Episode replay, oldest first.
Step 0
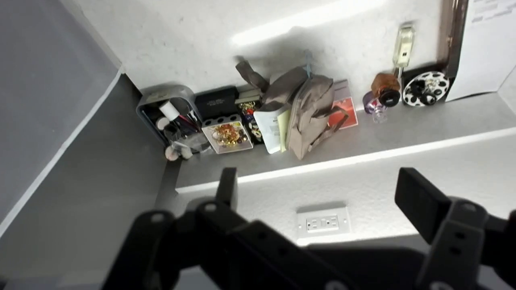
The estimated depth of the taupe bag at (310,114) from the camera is 650 millimeters.
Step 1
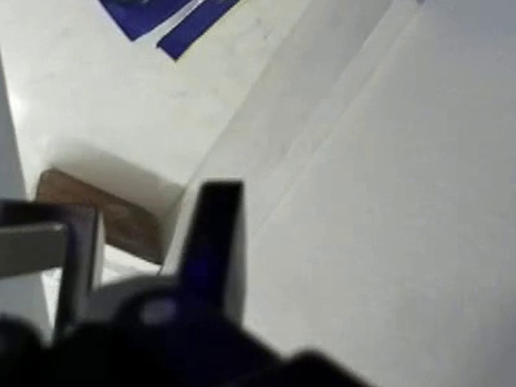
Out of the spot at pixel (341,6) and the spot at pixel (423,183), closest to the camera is the spot at pixel (423,183).
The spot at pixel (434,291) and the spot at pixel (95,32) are 466 millimeters apart.
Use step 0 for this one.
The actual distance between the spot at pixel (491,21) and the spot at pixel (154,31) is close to 713 millimeters.
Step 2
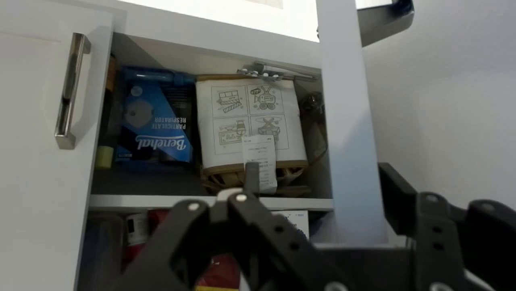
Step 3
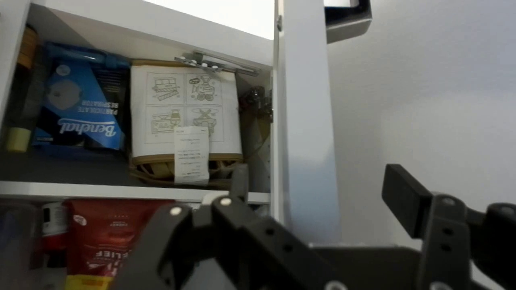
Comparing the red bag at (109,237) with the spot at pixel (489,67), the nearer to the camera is the spot at pixel (489,67).
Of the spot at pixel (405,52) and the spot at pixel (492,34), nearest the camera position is the spot at pixel (492,34).
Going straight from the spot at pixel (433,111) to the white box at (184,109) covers 376 millimeters.
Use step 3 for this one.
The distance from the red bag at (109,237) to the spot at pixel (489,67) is 547 millimeters.
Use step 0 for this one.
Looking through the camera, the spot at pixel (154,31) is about 685 millimeters away.
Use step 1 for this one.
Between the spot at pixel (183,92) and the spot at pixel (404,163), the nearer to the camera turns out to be the spot at pixel (404,163).
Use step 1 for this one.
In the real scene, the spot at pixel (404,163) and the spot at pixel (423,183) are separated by 40 millimeters, point to point.
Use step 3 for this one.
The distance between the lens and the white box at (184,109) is 508 millimeters.
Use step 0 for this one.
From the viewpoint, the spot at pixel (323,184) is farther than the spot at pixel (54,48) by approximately 189 millimeters.
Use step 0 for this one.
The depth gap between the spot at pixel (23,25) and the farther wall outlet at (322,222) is 166 millimeters.
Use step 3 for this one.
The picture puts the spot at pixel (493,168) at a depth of 324 millimeters.
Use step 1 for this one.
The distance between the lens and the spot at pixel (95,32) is 891 millimeters.
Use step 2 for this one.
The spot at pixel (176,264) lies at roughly 88 millimeters from the camera.
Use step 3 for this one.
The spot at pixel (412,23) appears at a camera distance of 413 millimeters.
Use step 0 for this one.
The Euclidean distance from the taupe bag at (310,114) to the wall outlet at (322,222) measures 236 millimeters.
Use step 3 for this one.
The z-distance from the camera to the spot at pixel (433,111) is 386 millimeters.
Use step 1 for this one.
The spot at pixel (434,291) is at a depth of 559 millimeters.
